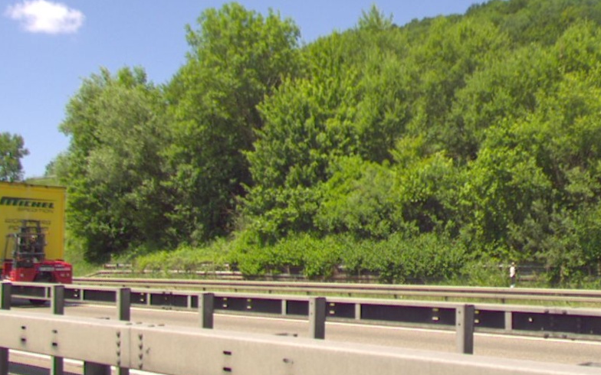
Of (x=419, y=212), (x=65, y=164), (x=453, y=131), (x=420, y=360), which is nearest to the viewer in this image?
(x=420, y=360)

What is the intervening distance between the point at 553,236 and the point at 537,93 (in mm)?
5852

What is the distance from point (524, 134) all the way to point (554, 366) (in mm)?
15358

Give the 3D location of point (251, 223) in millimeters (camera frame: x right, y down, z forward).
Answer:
(-2149, 1606, 34658)

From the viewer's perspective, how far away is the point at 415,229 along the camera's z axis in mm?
28245

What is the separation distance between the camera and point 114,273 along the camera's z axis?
41.7 m

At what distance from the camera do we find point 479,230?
26.0 m

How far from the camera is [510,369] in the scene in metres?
10.1

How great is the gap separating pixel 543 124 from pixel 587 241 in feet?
13.6

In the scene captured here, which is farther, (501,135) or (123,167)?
(123,167)

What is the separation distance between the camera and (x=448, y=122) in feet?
108

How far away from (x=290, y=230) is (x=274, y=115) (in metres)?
5.29

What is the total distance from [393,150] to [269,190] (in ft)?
18.6

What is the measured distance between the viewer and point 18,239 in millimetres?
24361

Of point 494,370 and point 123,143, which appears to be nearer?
point 494,370

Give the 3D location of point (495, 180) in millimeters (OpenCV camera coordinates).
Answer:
(6450, -235, 24813)

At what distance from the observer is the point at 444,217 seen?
27804mm

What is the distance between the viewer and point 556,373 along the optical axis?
969 cm

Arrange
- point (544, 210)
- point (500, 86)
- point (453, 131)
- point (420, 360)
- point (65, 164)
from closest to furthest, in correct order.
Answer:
point (420, 360), point (544, 210), point (500, 86), point (453, 131), point (65, 164)

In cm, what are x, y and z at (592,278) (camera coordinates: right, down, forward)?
(903, 271, 2280)

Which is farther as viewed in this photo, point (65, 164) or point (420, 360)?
point (65, 164)

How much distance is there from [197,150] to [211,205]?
3.20 metres

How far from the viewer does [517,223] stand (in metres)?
25.8
